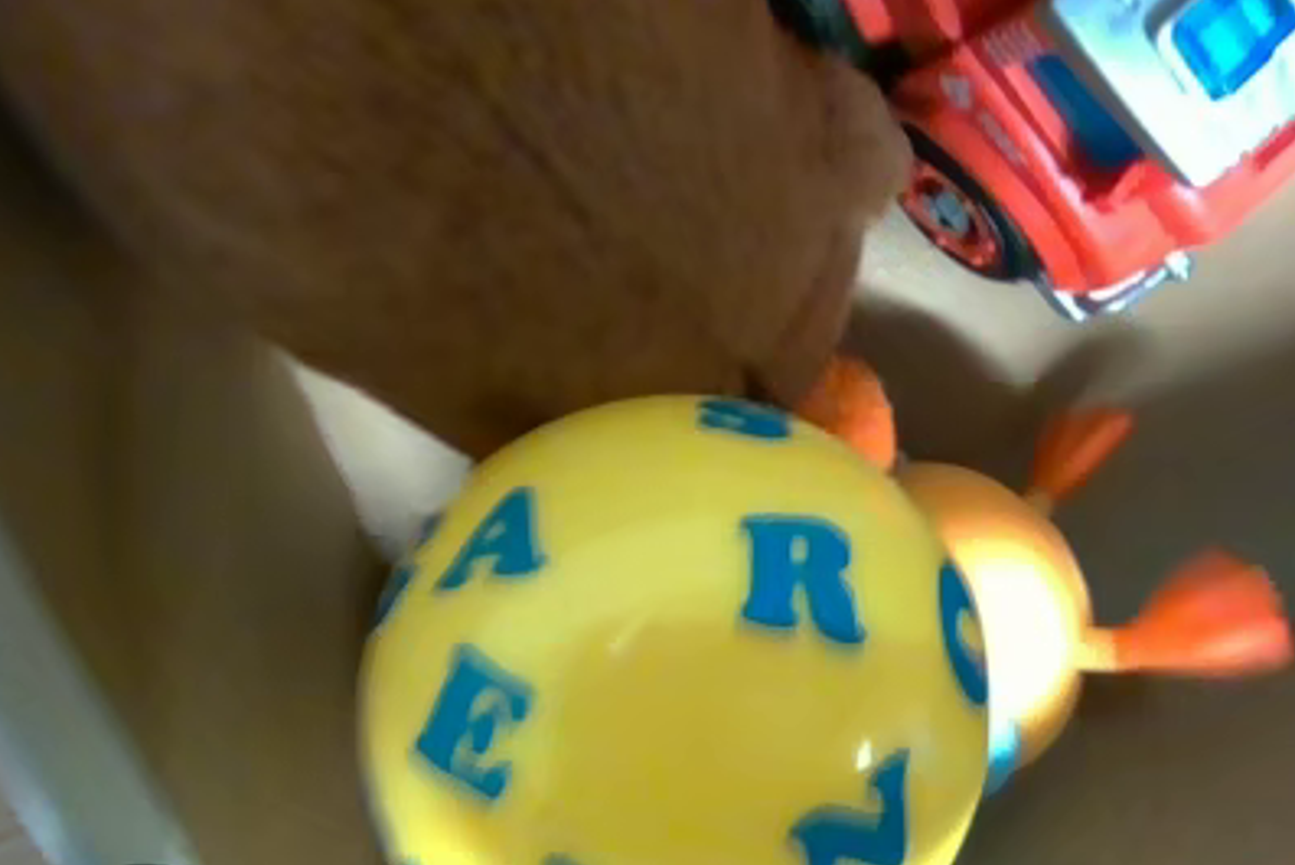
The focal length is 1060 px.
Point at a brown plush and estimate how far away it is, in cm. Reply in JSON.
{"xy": [520, 181], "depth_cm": 9.8}
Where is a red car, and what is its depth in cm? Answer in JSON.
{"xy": [1120, 93], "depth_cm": 11.8}
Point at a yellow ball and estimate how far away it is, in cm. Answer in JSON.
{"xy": [680, 683], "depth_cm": 8.9}
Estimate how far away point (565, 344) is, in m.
0.106
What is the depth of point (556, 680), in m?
0.089
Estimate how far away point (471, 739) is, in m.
0.090
